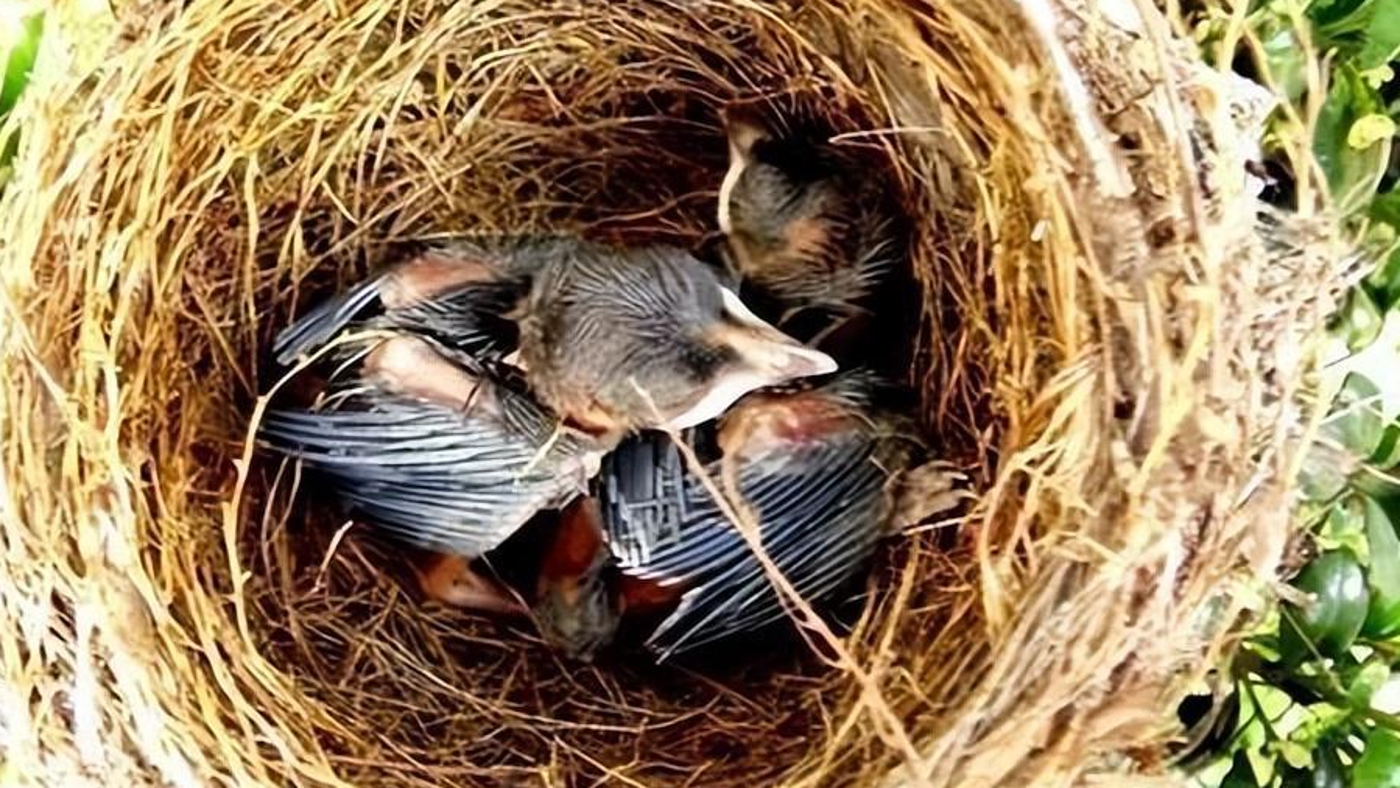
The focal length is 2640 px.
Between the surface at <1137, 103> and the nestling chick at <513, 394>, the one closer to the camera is the surface at <1137, 103>.
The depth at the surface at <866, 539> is 246 mm.
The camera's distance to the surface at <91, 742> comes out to 210 mm.
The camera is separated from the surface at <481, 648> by 258 mm.
